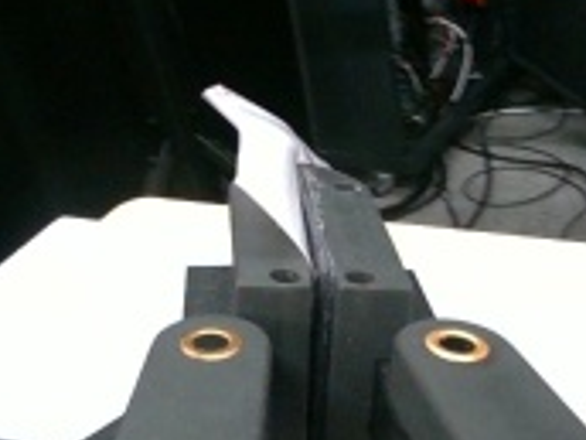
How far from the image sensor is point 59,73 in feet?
4.38

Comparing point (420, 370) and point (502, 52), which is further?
point (502, 52)

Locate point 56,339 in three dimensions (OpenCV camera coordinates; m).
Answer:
(-0.147, 0.074, 0.450)

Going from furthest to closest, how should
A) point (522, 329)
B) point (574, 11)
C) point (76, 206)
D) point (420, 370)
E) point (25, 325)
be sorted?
point (574, 11) → point (76, 206) → point (25, 325) → point (522, 329) → point (420, 370)

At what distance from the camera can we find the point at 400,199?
5.678 feet

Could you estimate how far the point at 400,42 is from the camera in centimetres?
174.8

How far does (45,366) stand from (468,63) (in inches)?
62.61

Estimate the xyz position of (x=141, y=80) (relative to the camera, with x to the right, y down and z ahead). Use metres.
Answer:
(-0.309, -0.284, 1.474)

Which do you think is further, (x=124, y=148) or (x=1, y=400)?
(x=124, y=148)

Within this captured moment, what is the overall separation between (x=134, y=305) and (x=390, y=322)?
0.40 metres

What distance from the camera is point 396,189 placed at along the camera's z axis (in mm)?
1726

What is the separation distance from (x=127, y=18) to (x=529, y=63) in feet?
3.33

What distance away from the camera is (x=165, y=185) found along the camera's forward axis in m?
1.56

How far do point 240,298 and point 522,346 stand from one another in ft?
1.01

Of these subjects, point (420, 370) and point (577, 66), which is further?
point (577, 66)

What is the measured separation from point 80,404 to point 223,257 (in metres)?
0.14

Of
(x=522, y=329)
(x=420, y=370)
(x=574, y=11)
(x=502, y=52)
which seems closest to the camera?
(x=420, y=370)

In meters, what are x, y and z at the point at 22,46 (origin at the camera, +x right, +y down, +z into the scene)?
(-0.476, -0.305, 1.254)

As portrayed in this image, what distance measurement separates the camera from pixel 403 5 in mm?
1782

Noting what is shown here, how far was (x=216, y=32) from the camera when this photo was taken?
1.49m

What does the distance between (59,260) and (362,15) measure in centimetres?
112.8

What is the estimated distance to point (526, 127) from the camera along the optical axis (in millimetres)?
1947

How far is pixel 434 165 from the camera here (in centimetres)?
180.3
